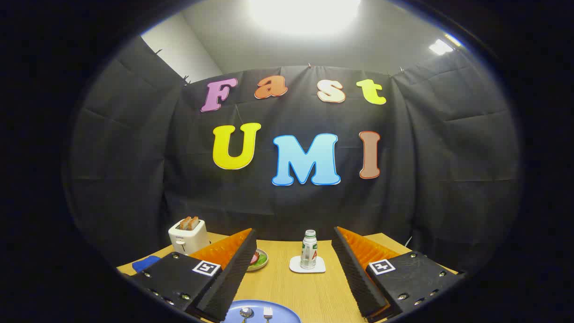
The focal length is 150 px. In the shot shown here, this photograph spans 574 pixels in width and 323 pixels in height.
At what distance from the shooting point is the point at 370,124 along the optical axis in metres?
0.824

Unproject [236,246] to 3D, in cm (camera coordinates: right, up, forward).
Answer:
(-4.3, -7.9, 10.4)

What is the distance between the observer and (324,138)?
2.707 ft

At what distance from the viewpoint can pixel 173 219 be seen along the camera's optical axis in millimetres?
843

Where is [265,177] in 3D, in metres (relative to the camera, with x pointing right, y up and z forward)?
(-0.117, -0.100, 0.817)

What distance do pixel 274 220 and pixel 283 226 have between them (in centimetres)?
6.0

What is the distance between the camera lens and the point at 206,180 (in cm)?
85.0

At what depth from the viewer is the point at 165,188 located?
88.1 cm

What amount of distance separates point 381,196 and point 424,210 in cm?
31.0

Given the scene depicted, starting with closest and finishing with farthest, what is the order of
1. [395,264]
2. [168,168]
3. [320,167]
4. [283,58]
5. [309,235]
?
[395,264] → [309,235] → [320,167] → [168,168] → [283,58]

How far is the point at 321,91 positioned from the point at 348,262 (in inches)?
40.47

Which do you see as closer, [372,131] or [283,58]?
[372,131]

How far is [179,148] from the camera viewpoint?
2.995 feet

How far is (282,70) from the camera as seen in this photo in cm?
95.7

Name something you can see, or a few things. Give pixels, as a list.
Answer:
- plate (285, 319)

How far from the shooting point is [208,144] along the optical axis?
0.890 meters

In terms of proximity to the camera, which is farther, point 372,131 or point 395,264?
point 372,131

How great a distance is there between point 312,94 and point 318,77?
19.6cm
